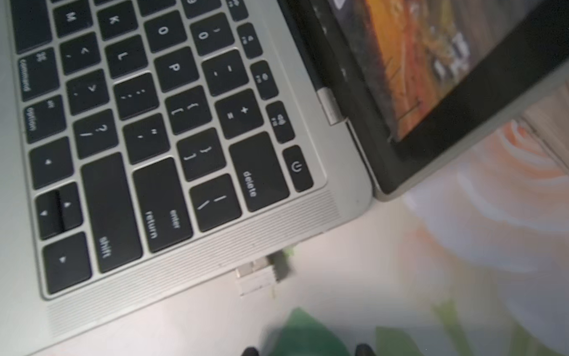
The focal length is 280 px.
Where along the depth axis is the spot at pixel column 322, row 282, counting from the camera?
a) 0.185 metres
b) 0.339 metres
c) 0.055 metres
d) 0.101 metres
d
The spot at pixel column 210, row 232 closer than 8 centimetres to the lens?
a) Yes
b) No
b
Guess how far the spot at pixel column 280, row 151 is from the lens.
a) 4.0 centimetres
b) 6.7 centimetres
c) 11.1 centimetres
c
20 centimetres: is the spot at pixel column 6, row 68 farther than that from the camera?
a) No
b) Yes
a
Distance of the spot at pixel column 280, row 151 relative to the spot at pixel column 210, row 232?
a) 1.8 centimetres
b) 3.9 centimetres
b
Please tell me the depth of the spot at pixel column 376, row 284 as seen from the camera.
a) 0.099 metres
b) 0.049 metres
a
